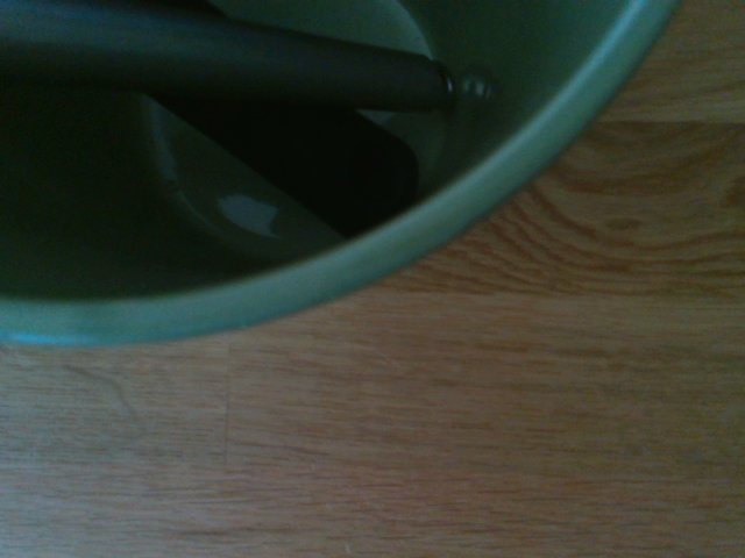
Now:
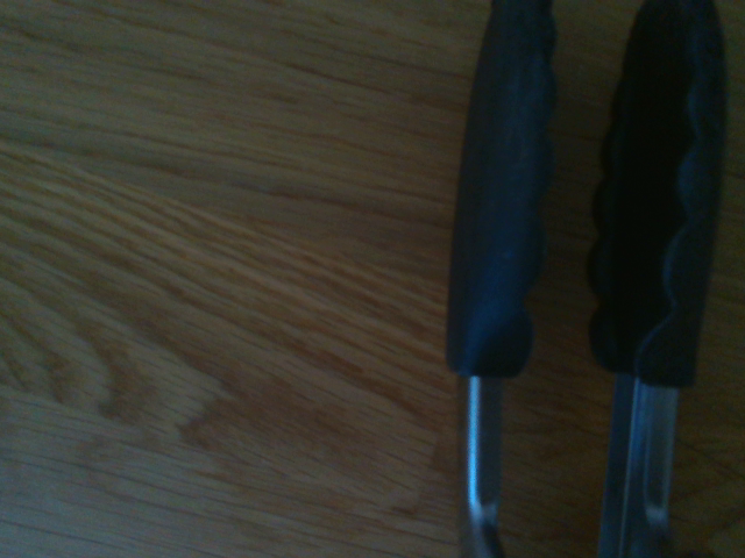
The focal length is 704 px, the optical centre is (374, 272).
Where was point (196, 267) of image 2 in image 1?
out of view
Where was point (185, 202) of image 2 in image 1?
out of view
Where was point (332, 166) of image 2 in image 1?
out of view
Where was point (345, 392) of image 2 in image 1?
out of view
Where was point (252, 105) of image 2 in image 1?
out of view
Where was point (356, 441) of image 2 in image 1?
out of view
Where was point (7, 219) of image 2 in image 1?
out of view
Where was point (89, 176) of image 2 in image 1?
out of view
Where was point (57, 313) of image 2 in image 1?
out of view
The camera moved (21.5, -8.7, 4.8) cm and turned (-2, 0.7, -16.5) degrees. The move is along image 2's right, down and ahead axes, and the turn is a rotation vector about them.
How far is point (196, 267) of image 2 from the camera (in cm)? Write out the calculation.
Match in image 1: out of view, so can't triangulate
Estimated depth ≈ 15.8 cm
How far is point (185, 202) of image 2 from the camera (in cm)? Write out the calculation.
Match in image 1: out of view, so can't triangulate
Estimated depth ≈ 15.8 cm
